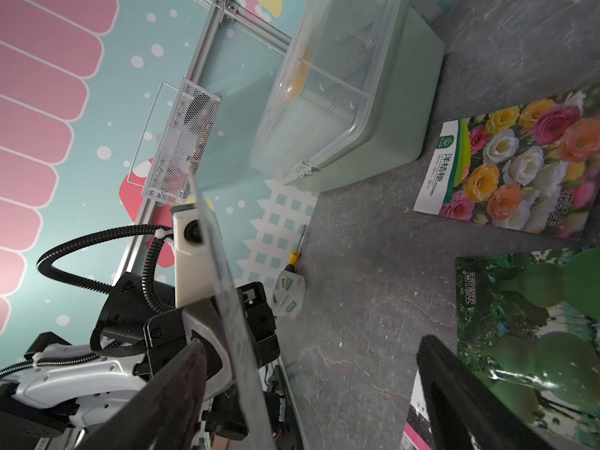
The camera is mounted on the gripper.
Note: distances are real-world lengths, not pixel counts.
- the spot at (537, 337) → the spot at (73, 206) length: 891 millimetres
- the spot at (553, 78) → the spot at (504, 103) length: 42 millimetres
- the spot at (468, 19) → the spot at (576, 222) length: 332 millimetres
